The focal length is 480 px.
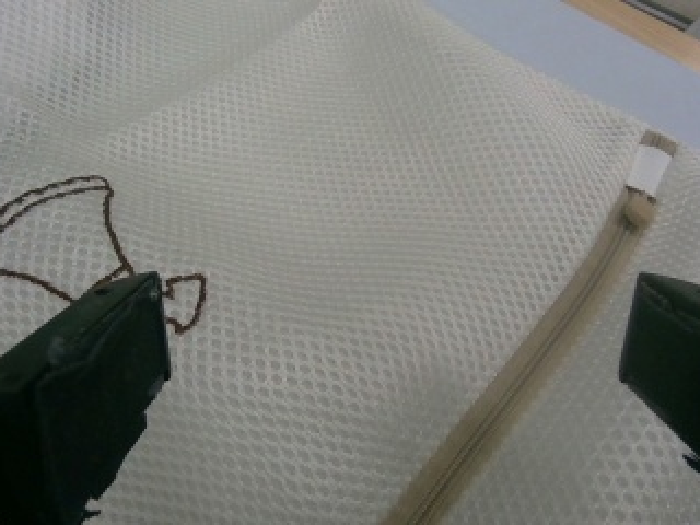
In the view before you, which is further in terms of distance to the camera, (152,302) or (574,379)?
(574,379)

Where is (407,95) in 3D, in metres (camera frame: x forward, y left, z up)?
(0.203, -0.025, 0.072)

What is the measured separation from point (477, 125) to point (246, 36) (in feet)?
0.367

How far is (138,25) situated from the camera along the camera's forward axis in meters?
0.206

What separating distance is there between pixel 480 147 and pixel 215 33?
12.8cm

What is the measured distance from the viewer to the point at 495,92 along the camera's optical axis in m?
0.201

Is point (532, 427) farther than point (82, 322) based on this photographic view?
Yes

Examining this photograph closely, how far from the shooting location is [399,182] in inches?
7.16

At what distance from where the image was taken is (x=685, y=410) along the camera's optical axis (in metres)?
0.079

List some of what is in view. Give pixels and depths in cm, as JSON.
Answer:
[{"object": "zipper", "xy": [545, 337], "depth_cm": 15.4}]

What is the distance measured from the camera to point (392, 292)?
15.7cm

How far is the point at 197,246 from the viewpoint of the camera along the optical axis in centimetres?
16.0

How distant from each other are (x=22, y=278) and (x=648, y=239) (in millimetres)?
210

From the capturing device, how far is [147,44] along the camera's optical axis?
0.205 metres

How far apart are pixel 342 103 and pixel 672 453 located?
0.166 metres

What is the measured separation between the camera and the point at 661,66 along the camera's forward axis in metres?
0.236

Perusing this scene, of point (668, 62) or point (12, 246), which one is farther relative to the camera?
point (668, 62)

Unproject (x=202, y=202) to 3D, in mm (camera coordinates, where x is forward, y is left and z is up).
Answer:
(171, 53, 22)
